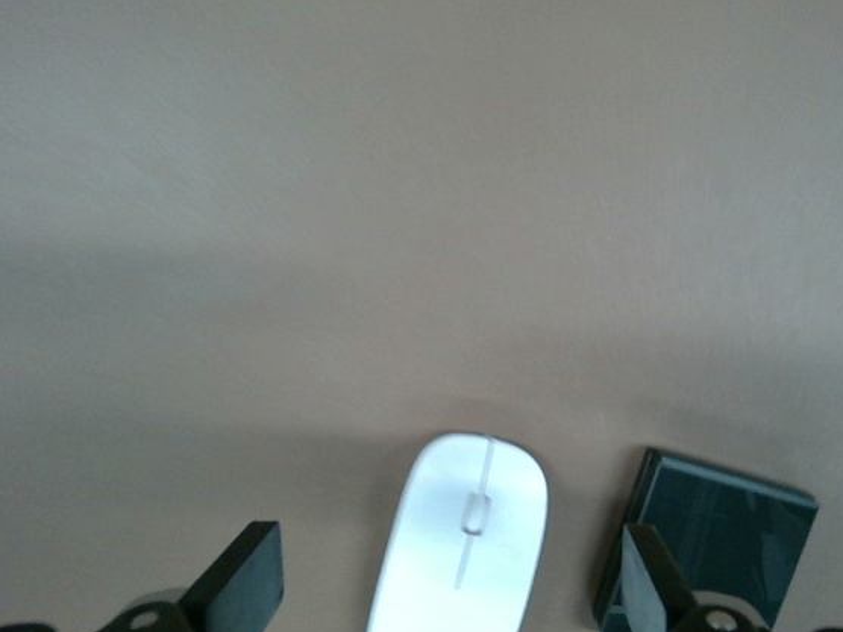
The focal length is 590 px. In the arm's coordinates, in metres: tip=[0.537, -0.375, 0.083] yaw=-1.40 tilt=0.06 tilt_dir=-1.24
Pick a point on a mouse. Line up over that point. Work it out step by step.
Mouse: at (460, 564)
Spot straight below the gripper: (454, 496)
Error right in the picture ≈ 0.003 m
Error up in the picture ≈ -0.026 m
Picture right, in the arm's axes = (cos(yaw), sin(yaw)) = (cos(-1.40), sin(-1.40)) = (0.170, -0.985)
Picture up, in the arm's axes = (-sin(yaw), cos(yaw)) = (0.985, 0.170)
Move = error right * picture right + error up * picture up = 0.003 * (0.170, -0.985) + (-0.026) * (0.985, 0.170) = (-0.025, -0.007) m
Goal = tip + move = (0.537, -0.375) + (-0.025, -0.007) = (0.512, -0.382) m
Distance to move = sqrt((-0.025)^2 + (-0.007)^2) = 0.026 m
Lined up before the move (within 0.02 m)? 0.026 >= 0.02, so no
